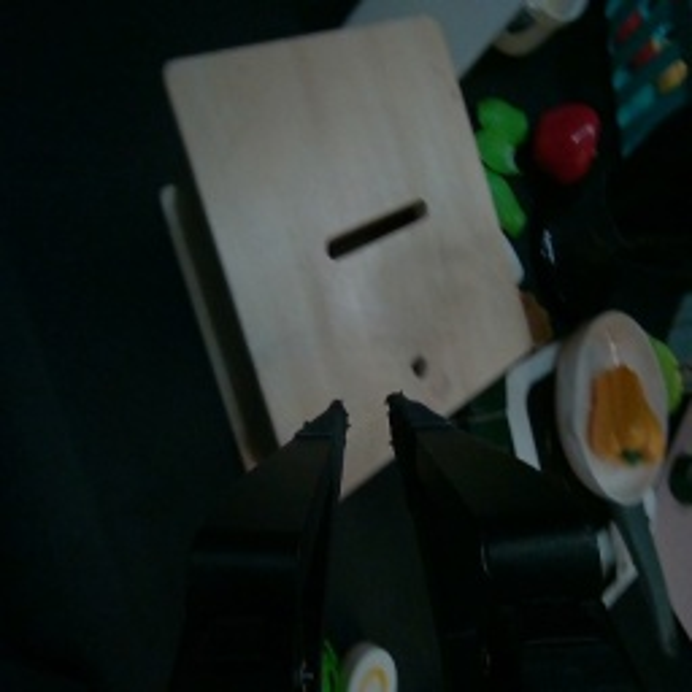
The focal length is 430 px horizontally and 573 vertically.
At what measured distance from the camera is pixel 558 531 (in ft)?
0.233

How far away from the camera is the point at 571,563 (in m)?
0.070

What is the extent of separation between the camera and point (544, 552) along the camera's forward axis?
0.070m

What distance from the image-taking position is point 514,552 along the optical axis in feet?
0.230

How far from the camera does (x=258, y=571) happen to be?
0.070 metres

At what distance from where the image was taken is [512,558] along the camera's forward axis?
70mm

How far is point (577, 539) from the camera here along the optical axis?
0.071 meters

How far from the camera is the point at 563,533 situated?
0.071 meters
